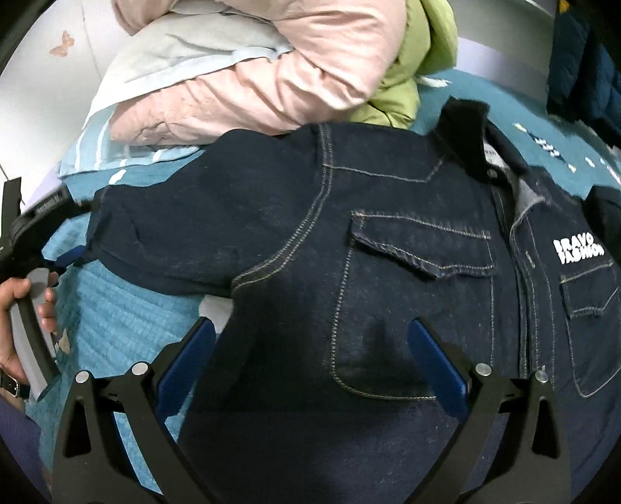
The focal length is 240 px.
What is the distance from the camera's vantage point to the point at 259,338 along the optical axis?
0.463 feet

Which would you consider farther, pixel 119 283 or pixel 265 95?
pixel 265 95

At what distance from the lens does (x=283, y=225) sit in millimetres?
186

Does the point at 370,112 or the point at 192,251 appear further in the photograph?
the point at 370,112

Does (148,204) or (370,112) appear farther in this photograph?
(370,112)

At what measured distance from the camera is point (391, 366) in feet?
0.416

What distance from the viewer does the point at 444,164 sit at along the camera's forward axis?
0.230 m

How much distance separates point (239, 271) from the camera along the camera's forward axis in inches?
6.50

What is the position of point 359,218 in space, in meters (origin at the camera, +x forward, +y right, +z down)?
(0.179, 0.037, -0.025)

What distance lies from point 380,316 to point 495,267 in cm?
11.0

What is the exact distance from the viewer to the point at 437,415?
10.8 centimetres

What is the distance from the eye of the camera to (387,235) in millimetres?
165

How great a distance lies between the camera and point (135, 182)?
0.916ft

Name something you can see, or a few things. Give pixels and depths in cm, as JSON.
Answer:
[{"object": "chest pocket", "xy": [411, 310], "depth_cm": 14.6}, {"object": "dark denim jacket", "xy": [388, 271], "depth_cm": 15.9}]

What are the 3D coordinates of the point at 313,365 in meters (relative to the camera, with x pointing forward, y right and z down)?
(0.132, 0.001, 0.068)

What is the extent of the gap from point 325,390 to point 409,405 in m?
0.053

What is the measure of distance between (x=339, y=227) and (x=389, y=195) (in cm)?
6.2

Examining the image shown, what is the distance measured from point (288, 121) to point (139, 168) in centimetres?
26.5
